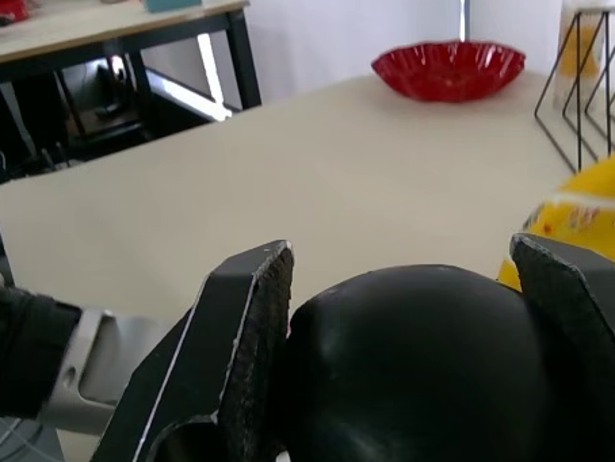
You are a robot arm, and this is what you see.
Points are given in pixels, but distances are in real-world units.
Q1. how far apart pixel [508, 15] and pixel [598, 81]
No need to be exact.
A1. Roughly 0.33 m in a straight line.

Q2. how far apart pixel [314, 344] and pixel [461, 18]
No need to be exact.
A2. Roughly 1.05 m in a straight line.

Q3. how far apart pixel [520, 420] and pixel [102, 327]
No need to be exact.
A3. Roughly 0.25 m in a straight line.

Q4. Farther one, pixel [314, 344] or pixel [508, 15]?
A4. Pixel [508, 15] is further away.

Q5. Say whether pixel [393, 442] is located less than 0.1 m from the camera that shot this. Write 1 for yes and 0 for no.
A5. 1

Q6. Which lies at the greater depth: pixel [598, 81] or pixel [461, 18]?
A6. Pixel [461, 18] is farther.

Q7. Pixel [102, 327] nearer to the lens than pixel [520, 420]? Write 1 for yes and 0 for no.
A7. 0

